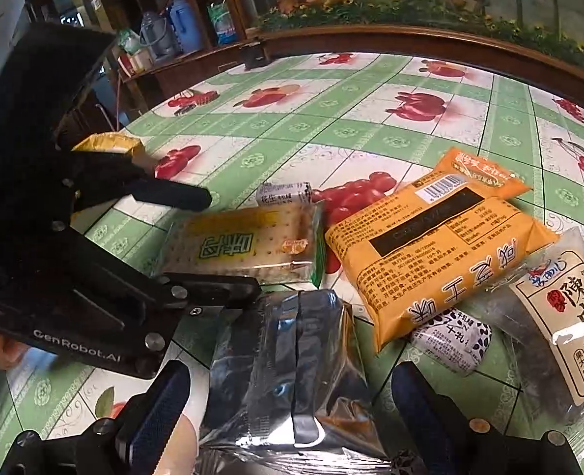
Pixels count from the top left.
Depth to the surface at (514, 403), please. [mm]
89 mm.
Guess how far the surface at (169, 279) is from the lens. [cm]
11.5 cm.
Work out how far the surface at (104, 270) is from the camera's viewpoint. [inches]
3.6 in.
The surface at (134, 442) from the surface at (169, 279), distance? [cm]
6.8 cm.
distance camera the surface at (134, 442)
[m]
0.059 m.
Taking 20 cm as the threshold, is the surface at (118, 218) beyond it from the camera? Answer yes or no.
Yes.
